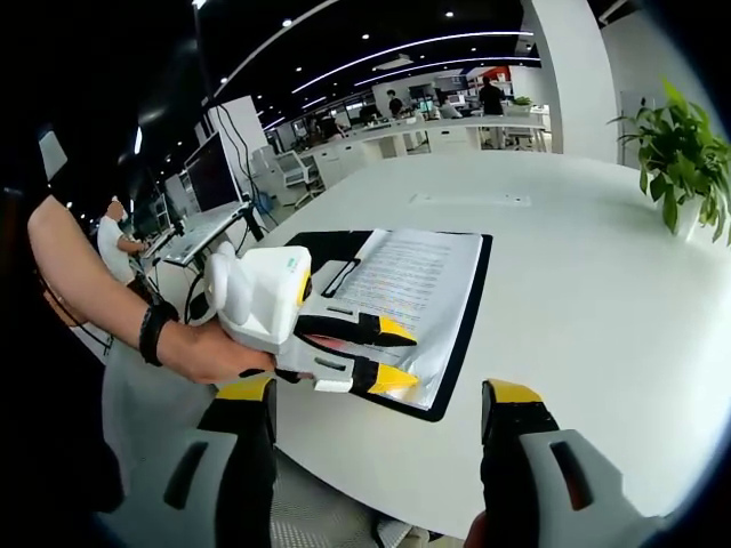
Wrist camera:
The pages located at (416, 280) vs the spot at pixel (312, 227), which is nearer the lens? The pages located at (416, 280)
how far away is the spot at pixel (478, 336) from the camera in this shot ~24.4 cm
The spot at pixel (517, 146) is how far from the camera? ~313.1 cm
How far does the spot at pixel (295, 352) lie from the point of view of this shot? ~18.6 cm
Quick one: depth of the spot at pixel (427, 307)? ~29.0 cm
